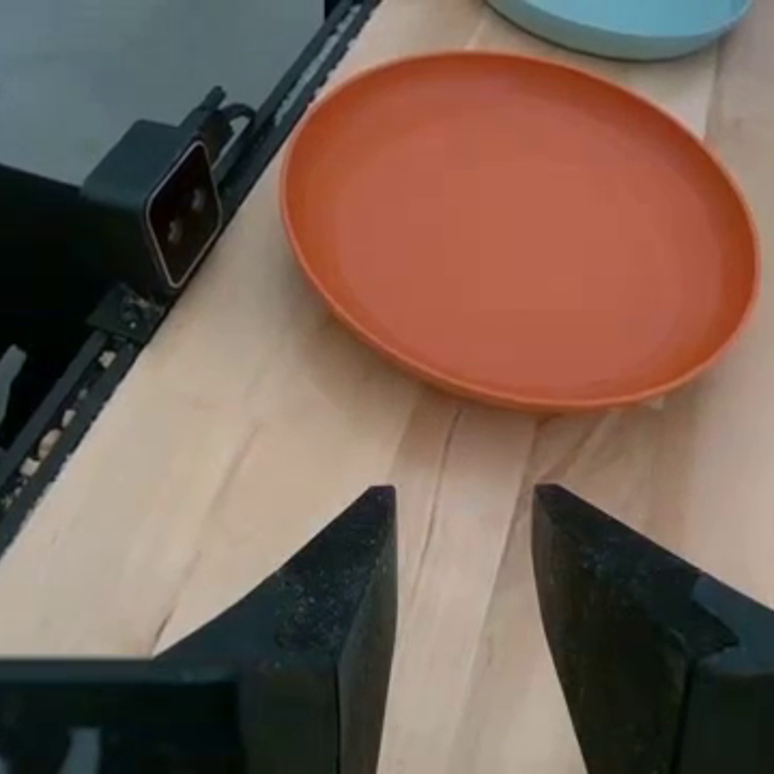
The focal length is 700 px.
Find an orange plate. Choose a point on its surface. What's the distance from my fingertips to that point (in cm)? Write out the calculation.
Where the fingertips would meet: at (475, 510), depth ≈ 10.9 cm
Orange plate: at (519, 216), depth ≈ 30.4 cm
Forward = object depth - fingertip depth = 30.4 - 10.9 = 19.5 cm
Right of the fingertips ≈ 3.8 cm
Down from the fingertips ≈ -9.5 cm
Straight-line distance = √(forward² + right² + down²) = √(19.5² + 3.8² + (-9.5)²) = 22.0 cm
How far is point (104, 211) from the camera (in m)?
0.229
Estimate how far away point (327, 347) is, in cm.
26.5
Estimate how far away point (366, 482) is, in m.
0.239
